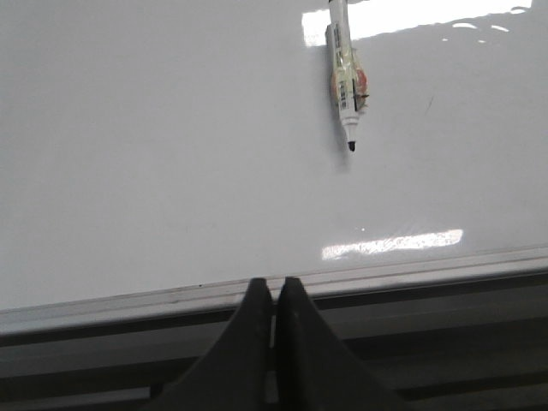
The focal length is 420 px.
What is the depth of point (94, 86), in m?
0.368
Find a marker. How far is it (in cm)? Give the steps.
Position in the image: (348, 80)
Endpoints: (331, 76), (364, 73)
Apparent size = sqrt((364 - 331)^2 + (76 - 73)^2) = 33 px
True size: about 2.8 cm
Depth = focal length * true size / apparent size = 420 * 2.8 / 33 = 35.6 cm
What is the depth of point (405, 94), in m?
0.354
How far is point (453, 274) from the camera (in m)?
0.317
